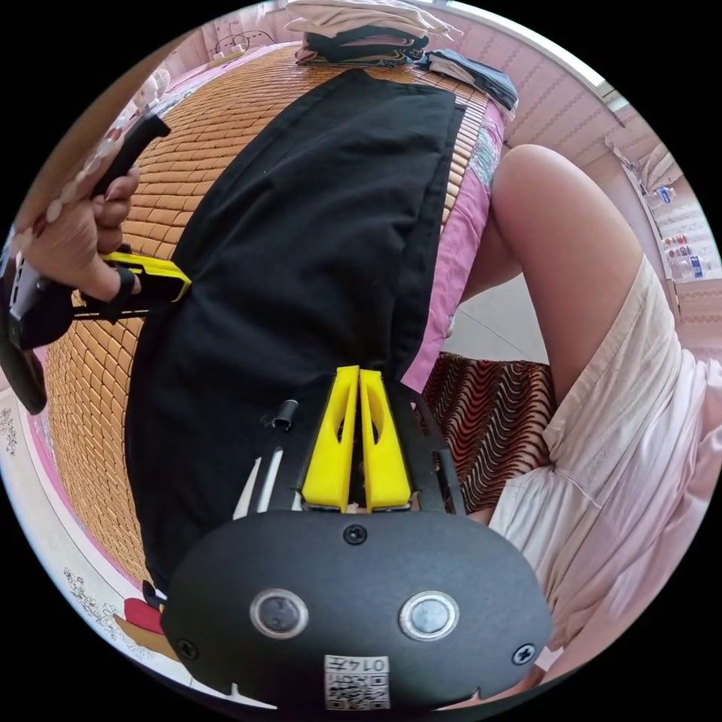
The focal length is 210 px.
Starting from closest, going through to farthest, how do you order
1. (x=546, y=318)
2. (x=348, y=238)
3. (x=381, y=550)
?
(x=381, y=550) → (x=348, y=238) → (x=546, y=318)

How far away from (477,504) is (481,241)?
54.1 centimetres

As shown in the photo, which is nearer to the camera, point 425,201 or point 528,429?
point 425,201

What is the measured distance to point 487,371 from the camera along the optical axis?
0.427 m

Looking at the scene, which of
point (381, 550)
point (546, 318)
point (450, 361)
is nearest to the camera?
point (381, 550)

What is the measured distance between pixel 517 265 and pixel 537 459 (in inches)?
15.64

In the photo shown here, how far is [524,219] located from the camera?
0.752 feet

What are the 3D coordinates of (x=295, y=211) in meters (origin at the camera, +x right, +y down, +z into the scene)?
(-0.076, -0.172, 0.187)

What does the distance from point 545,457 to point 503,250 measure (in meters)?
0.413

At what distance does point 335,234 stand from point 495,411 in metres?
0.414

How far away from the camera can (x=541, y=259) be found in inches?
9.16

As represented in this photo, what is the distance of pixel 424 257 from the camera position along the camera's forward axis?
0.218 m

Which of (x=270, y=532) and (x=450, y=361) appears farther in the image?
(x=450, y=361)

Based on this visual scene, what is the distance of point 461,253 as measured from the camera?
0.854 feet

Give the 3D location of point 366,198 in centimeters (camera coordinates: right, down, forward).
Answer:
(0.3, -19.2, 19.4)

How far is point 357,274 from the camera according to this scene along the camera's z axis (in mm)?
205

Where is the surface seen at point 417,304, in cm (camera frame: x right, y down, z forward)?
(5.8, -7.1, 22.1)

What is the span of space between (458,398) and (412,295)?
37.7cm

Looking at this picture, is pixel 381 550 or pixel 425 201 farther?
pixel 425 201

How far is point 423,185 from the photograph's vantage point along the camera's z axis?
0.686ft

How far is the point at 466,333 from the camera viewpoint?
0.930 meters

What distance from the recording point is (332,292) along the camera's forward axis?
206 mm

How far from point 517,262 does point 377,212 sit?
1.149ft
